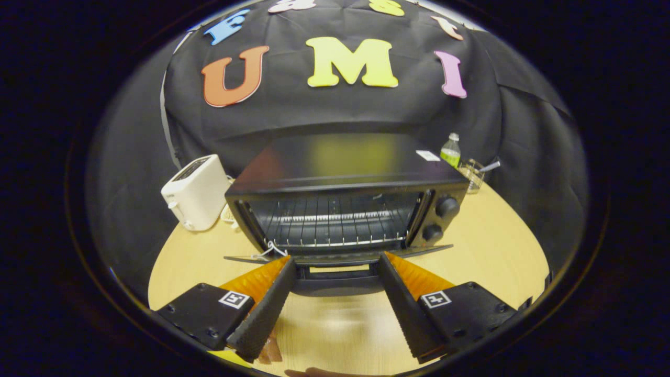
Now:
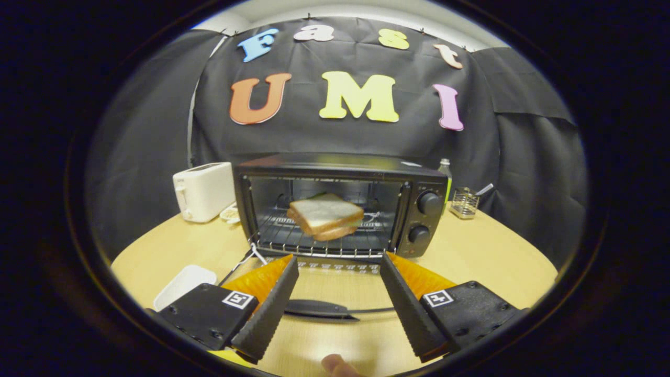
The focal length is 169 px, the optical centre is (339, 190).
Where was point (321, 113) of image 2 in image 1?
[310, 82]
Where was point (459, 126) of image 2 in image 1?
[463, 94]
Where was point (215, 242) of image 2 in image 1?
[228, 252]
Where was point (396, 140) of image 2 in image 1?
[396, 106]
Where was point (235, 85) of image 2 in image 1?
[205, 68]
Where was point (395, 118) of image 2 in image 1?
[395, 83]
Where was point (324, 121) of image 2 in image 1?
[314, 90]
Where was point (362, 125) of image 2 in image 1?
[358, 91]
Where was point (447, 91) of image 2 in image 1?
[450, 59]
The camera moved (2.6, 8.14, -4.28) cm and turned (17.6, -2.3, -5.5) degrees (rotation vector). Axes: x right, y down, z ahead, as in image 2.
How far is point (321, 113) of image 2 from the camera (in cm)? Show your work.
Same point in image 1: (310, 82)
Lens distortion: too large to triangulate
Estimated depth ≈ 63.5 cm
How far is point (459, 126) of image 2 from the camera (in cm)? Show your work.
Same point in image 1: (463, 94)
Lens distortion: too large to triangulate
Estimated depth ≈ 63.8 cm
